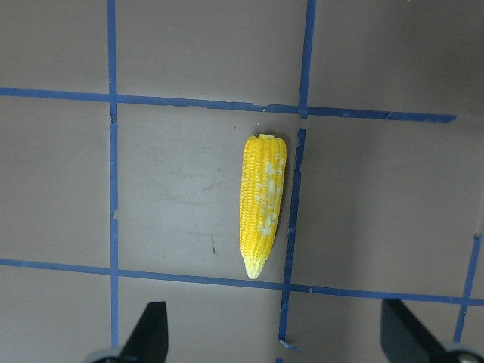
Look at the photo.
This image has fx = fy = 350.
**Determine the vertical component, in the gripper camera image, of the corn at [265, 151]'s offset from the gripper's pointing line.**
67 millimetres up

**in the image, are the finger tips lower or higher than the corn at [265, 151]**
lower

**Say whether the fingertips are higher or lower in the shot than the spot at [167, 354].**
higher

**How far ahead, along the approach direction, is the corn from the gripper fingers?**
253 millimetres

